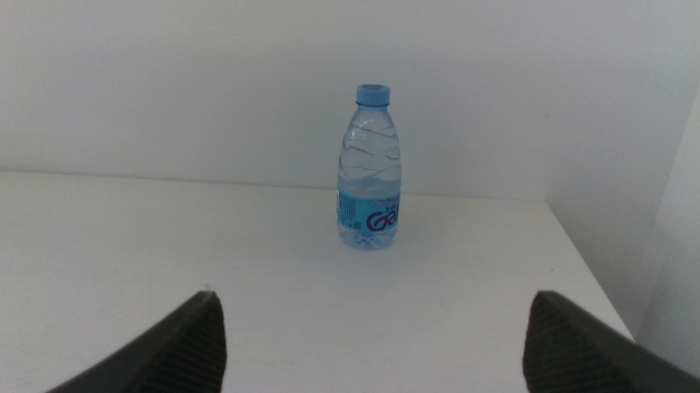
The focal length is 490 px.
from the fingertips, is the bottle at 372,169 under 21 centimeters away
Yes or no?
no
